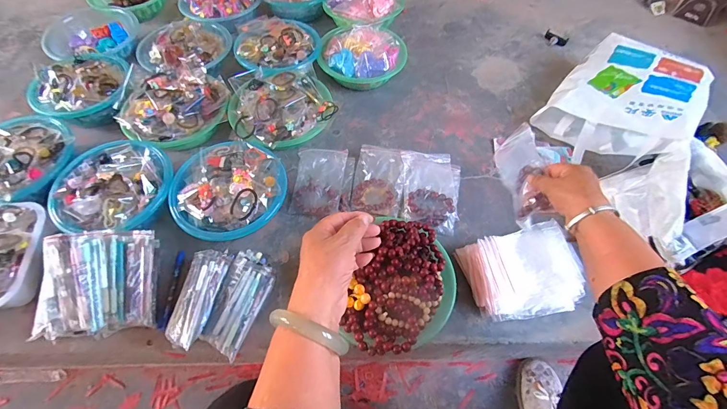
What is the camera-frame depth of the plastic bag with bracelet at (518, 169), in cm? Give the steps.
Edge pixels: (497, 139), (530, 227)
True size across the view: about 14.7 cm
Size in the image = sqrt((530 - 497)^2 + (227 - 139)^2) = 94 px
Focal length: about 340 px
Distance from the camera = focal length * true size / size in the image = 340 * 14.7 / 94 = 53.2 cm
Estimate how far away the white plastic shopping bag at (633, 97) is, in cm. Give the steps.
Edge pixels: (672, 53), (574, 163)
True size across the view: about 36.0 cm
Size in the image = sqrt((672 - 574)^2 + (163 - 53)^2) = 147 px
Distance from the camera = focal length * true size / size in the image = 340 * 36.0 / 147 = 83.3 cm
